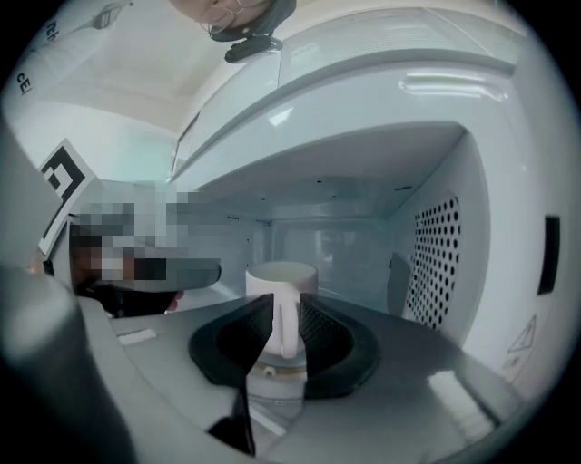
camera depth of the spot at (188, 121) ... 1.45 metres
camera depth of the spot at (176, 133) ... 1.74 metres
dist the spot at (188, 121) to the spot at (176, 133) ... 0.62 metres
